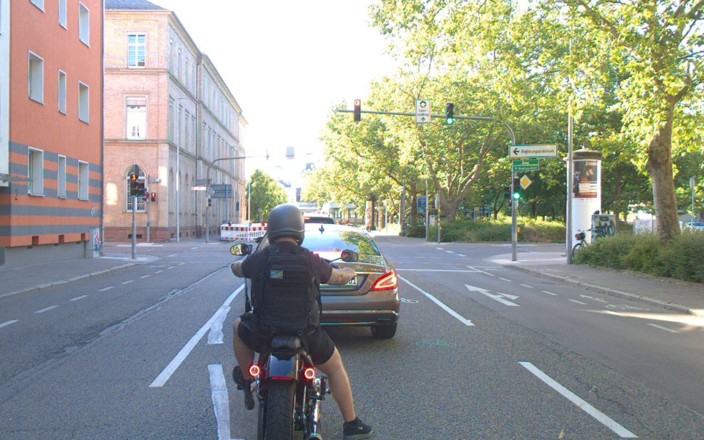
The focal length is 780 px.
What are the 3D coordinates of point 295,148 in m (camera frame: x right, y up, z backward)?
(-3.79, 4.56, -51.93)

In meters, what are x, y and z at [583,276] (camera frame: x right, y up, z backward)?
(6.35, -1.48, -21.61)

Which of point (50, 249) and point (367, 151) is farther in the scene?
point (367, 151)

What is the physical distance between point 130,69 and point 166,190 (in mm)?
7464

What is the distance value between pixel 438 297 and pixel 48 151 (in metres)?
14.9

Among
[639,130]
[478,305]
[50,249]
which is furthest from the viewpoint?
[50,249]

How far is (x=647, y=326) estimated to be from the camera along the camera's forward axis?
11925 millimetres

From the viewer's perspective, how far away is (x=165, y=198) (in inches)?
1881

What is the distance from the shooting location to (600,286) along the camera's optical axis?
19.0 metres

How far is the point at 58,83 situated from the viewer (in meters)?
25.5

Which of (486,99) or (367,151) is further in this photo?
(367,151)

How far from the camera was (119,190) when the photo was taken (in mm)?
47664

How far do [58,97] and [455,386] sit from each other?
2179 centimetres

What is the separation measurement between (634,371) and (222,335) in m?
5.06

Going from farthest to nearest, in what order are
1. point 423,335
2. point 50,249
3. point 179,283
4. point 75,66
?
point 75,66 → point 50,249 → point 179,283 → point 423,335

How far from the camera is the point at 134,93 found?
47616 mm

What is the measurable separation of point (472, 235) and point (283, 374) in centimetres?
4986

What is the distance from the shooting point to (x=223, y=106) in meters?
75.9

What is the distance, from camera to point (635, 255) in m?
21.7

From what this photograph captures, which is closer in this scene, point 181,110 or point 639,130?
point 639,130

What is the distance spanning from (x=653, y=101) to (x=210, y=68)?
4862 cm

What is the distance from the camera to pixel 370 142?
232ft

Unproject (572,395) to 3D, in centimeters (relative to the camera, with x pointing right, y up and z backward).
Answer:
(198, -150, -707)
